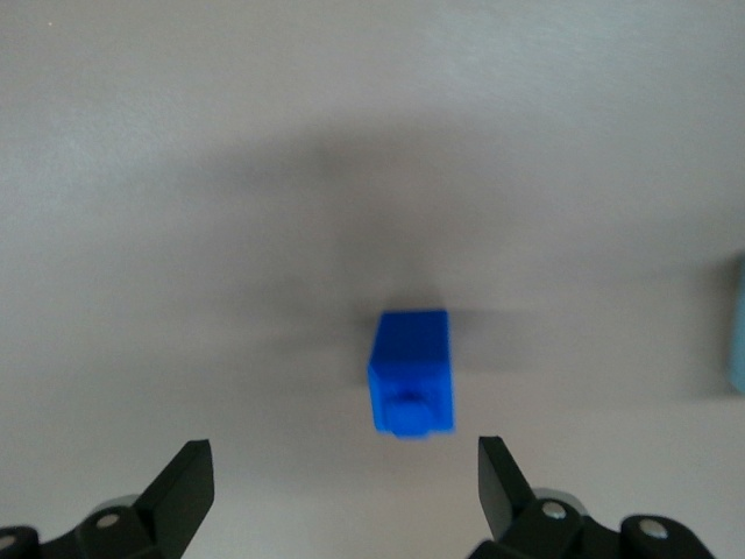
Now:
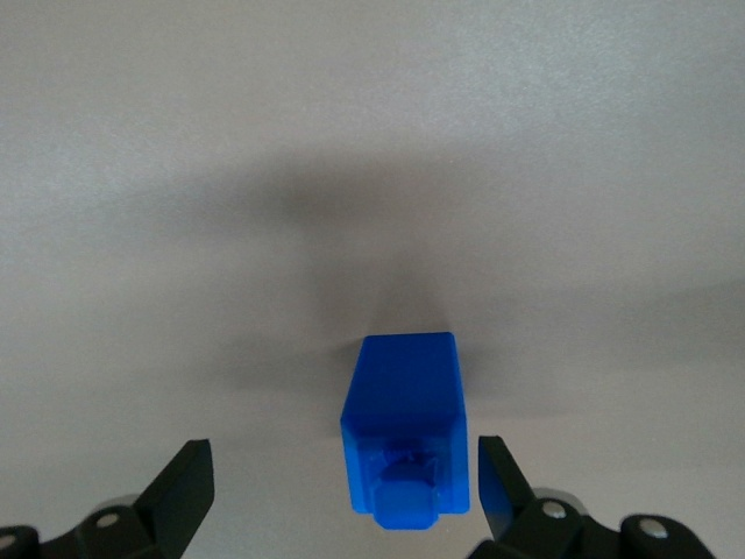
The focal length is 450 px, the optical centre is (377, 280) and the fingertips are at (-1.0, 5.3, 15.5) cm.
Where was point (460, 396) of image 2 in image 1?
[450, 359]
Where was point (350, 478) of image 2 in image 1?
[374, 407]
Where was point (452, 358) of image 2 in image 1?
[444, 331]
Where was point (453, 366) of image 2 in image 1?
[445, 337]
